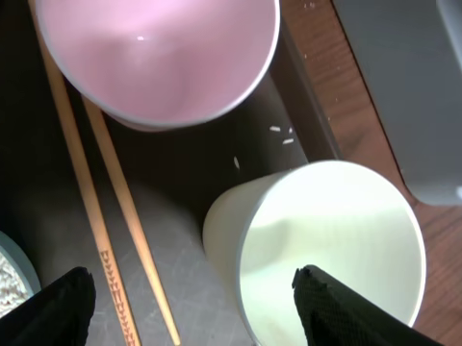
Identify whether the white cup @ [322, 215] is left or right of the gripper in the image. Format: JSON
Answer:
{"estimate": "right"}
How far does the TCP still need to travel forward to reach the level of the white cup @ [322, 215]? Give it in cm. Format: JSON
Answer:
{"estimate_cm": 5.6}
